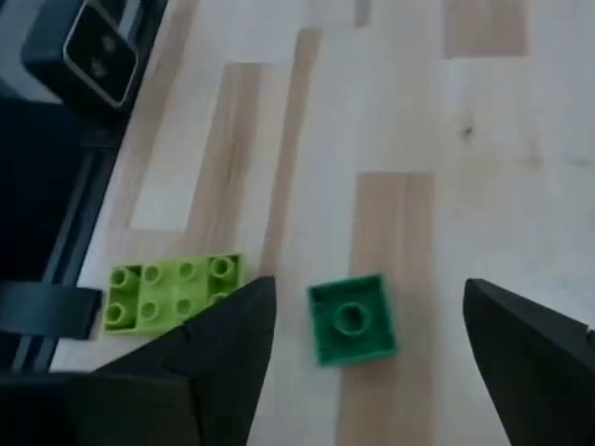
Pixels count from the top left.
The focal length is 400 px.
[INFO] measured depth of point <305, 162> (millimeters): 217
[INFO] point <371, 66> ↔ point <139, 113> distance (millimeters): 143
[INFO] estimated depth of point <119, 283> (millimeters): 194
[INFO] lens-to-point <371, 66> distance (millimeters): 232
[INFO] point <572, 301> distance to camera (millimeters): 162
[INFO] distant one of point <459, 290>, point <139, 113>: point <139, 113>
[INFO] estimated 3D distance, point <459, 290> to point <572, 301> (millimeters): 47
